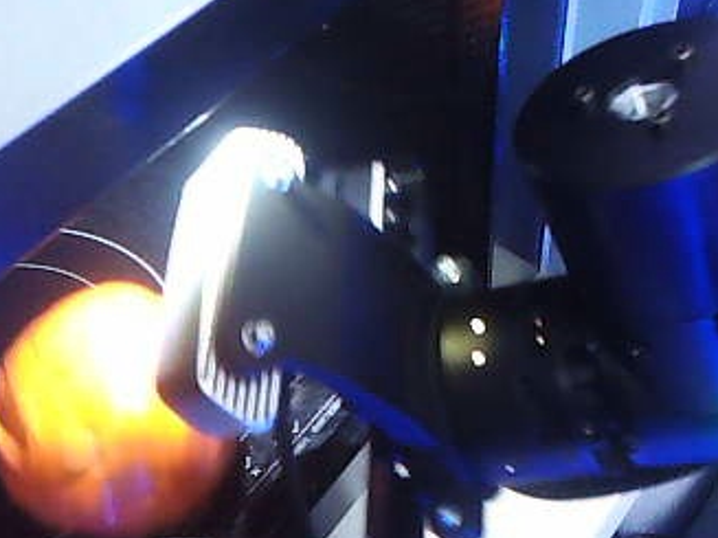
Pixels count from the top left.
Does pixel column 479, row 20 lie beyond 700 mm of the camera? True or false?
False
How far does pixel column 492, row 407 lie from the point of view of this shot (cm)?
26.5
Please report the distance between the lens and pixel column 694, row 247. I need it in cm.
20.5
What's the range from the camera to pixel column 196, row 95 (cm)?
19.7
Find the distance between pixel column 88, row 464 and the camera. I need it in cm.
31.3
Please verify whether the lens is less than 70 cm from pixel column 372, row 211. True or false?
True
